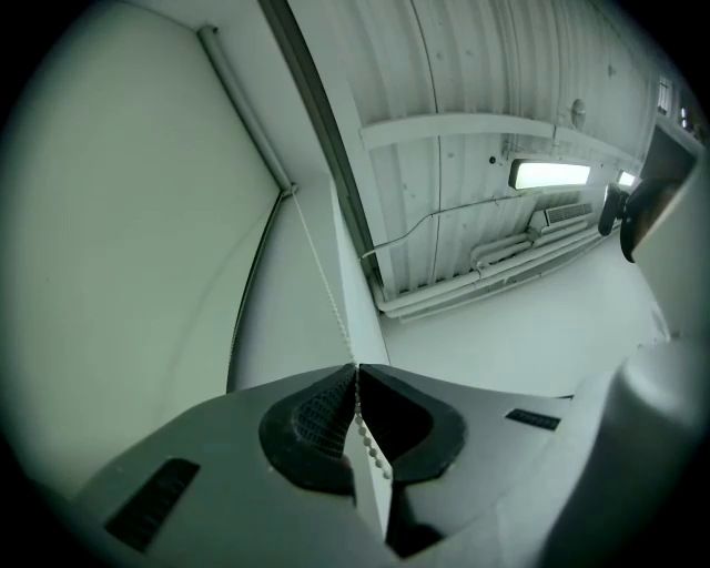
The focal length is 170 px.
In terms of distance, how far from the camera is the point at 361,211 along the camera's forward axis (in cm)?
111.7

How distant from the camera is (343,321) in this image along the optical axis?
0.238 m

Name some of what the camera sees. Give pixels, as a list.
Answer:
- bead chain (321,273)

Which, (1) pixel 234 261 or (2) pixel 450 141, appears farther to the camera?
(2) pixel 450 141

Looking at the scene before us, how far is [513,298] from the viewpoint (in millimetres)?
1523

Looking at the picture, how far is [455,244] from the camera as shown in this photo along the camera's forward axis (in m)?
1.479

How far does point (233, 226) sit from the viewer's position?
32.1 cm

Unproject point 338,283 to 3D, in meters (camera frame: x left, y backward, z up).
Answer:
(0.032, -0.279, 0.001)

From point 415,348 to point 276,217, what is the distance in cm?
158.3

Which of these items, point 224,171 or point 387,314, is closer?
point 224,171

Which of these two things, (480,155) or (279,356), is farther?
(480,155)

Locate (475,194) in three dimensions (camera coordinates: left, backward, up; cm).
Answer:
(-93.4, -107.8, 71.4)

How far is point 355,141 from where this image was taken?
62.2 cm

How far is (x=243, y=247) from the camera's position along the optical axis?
13.60 inches

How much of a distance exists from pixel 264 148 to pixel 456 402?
30.91 inches

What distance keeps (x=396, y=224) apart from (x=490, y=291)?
4.393ft

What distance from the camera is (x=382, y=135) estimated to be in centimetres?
61.4

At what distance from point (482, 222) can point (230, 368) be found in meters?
1.878
